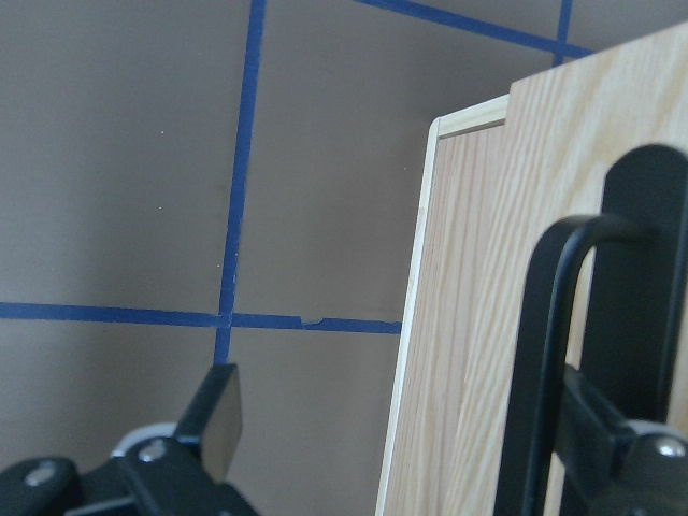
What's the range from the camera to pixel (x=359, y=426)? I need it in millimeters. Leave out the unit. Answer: 389
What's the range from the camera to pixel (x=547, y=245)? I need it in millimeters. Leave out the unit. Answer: 135
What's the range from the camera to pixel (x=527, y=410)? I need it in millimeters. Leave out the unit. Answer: 134
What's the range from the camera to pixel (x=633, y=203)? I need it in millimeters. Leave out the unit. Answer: 148
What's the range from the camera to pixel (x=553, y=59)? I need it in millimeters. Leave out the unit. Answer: 398
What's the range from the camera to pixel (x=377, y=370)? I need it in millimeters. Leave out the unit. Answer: 388
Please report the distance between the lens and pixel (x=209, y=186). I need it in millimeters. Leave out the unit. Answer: 335
